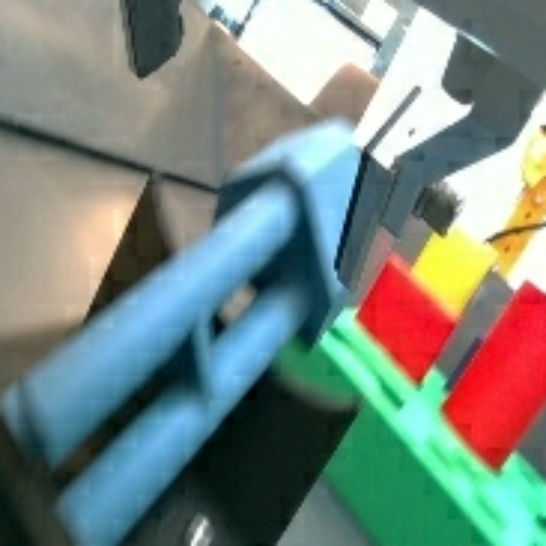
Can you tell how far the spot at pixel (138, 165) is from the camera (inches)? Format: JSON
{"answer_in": 18.7}
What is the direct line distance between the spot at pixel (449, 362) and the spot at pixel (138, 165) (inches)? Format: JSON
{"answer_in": 15.6}
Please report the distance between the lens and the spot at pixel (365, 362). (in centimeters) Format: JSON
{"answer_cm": 34.7}
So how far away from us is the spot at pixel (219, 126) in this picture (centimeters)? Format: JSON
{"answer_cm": 66.2}
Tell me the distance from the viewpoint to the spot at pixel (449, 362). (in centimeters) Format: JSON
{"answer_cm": 57.5}
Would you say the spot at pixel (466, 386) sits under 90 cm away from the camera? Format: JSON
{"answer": true}
